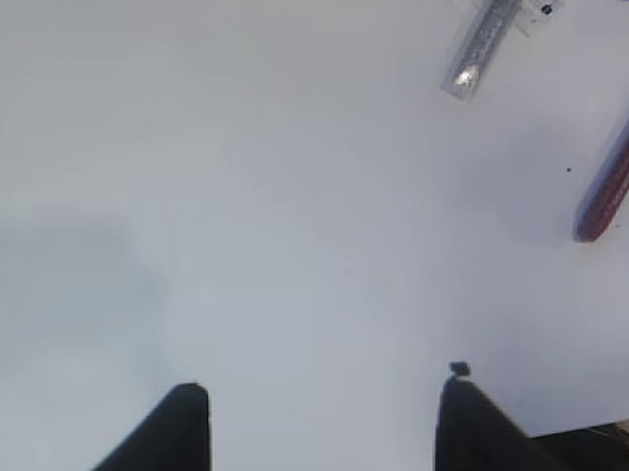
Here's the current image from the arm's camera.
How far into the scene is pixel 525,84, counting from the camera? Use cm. Depth: 40.7 cm.
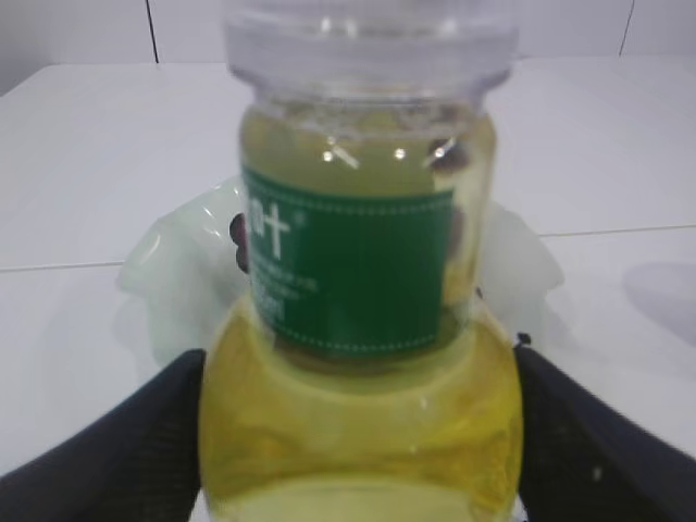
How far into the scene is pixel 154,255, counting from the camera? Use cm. Depth: 28.4 cm.
